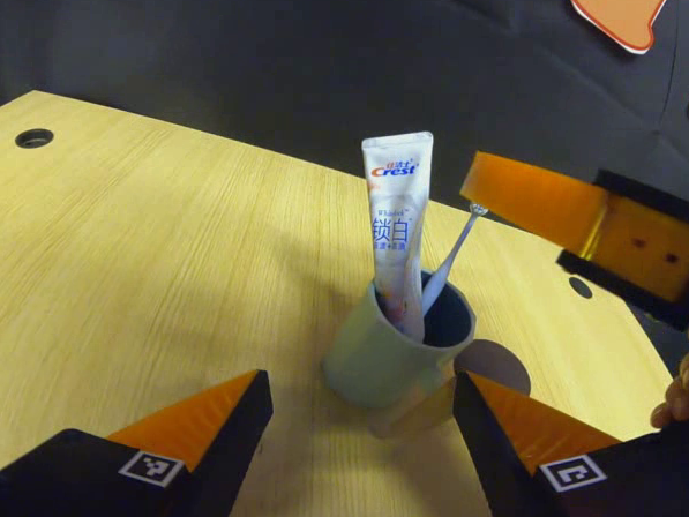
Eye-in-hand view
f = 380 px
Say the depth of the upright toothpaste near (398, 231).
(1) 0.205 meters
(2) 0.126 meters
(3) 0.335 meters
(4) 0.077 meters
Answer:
1
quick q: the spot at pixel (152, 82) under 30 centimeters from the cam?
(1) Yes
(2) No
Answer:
2
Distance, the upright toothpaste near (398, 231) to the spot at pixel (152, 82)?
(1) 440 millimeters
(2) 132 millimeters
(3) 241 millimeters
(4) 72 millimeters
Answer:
1
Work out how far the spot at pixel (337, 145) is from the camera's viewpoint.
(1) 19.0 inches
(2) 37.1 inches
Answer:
1
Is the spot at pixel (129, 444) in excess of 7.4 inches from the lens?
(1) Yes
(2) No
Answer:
2
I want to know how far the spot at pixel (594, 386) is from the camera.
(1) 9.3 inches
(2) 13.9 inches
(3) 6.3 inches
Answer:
2
